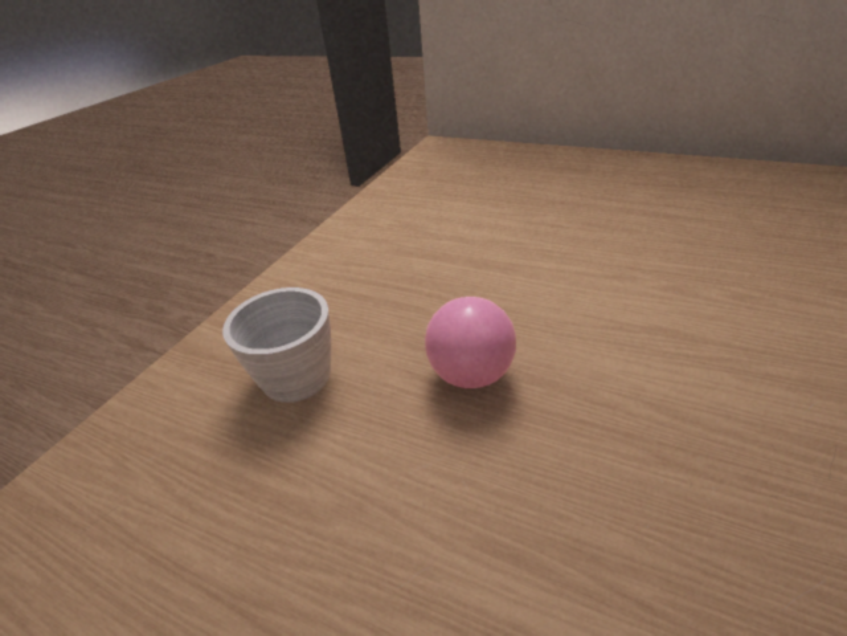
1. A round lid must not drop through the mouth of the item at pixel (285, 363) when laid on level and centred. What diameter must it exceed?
6.4 cm
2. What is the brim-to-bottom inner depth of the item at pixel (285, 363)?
5.5 cm
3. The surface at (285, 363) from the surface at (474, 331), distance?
12.7 cm
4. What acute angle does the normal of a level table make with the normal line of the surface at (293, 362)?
83°
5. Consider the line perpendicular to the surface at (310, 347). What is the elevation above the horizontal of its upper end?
5°
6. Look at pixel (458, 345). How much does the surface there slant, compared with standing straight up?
38°
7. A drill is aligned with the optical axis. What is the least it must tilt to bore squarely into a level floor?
51°
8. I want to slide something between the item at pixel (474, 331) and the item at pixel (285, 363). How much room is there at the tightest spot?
6.8 cm
